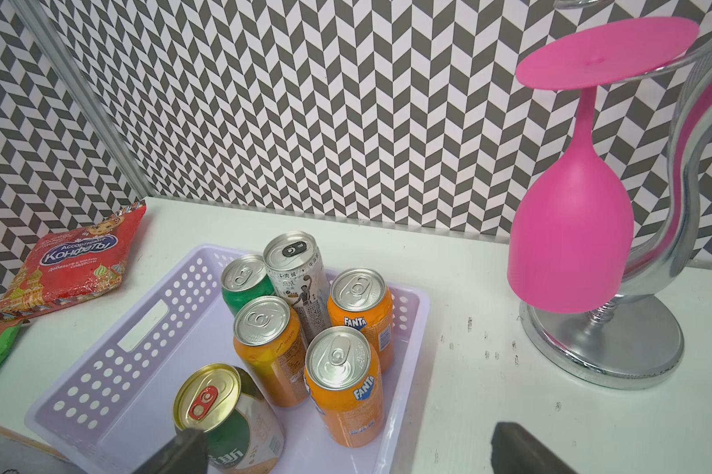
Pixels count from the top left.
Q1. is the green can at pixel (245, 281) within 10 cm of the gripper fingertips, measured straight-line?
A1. No.

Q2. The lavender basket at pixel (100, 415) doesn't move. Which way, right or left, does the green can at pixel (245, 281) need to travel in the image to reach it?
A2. Left.

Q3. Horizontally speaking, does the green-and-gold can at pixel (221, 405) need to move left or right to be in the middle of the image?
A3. Right.

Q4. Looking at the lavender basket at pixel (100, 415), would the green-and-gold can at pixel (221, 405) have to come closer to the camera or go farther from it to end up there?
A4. Farther.

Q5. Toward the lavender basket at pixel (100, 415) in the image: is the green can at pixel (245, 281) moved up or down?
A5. Down.

